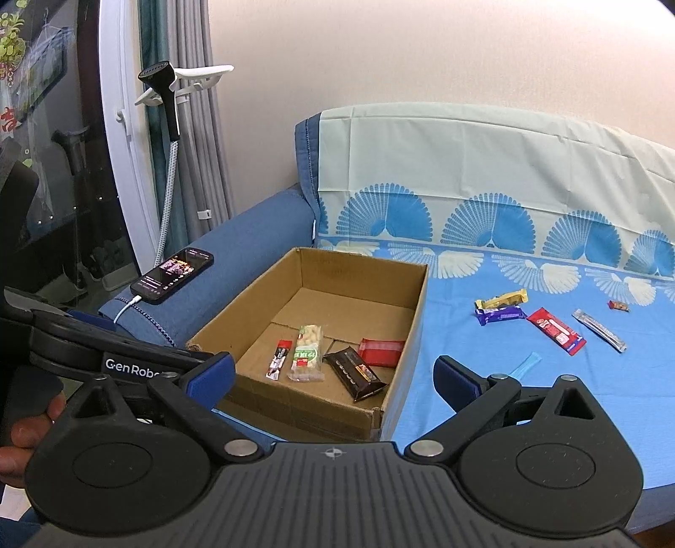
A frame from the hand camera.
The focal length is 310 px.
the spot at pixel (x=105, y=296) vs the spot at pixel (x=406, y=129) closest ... the spot at pixel (x=406, y=129)
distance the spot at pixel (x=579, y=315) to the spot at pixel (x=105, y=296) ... 1776 millimeters
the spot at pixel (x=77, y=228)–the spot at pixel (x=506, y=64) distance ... 1823 millimeters
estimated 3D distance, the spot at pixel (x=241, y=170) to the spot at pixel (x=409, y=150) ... 706 millimeters
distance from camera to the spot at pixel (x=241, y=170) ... 1179 millimeters
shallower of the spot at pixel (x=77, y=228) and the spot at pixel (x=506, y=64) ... the spot at pixel (x=506, y=64)
